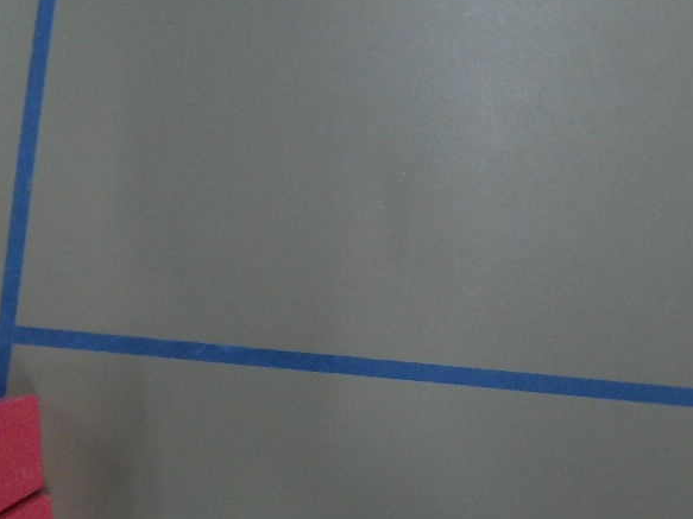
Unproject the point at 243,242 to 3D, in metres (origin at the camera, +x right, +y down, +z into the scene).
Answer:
(-0.058, -0.009, 0.308)

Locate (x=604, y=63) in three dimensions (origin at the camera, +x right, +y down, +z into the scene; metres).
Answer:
(0.147, -0.112, 0.308)

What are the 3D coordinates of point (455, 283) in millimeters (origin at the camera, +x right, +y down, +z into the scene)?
(60, 13, 302)

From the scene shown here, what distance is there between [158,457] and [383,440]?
4.82 inches

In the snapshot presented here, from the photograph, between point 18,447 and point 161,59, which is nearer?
point 18,447

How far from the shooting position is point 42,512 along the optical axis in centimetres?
29.3

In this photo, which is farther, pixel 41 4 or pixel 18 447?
pixel 41 4

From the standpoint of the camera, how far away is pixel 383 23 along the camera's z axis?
314 millimetres

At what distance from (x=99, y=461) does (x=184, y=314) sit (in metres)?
0.09

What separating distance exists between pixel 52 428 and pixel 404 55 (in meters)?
0.29

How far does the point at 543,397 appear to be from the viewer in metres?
0.30

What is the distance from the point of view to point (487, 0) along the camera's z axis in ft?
1.03

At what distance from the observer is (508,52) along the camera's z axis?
31.0cm

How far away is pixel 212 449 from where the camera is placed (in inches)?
11.81

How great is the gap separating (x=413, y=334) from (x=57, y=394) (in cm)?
19.8

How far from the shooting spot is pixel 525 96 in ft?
1.01

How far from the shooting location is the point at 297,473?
298 mm

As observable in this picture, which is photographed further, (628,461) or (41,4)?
(41,4)

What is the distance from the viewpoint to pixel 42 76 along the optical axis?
319 millimetres

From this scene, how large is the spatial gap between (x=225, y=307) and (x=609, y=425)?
0.717 ft

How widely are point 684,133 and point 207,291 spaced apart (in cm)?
28.1
